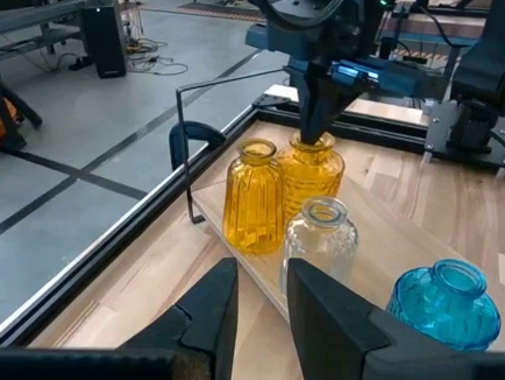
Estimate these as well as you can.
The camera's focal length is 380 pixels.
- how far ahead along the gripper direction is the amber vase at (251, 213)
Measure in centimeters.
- Around 24.9cm.
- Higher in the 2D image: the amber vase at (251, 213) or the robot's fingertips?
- The amber vase at (251, 213).
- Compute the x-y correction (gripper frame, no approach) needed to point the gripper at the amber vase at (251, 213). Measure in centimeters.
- 0.8cm right / 7.5cm down.
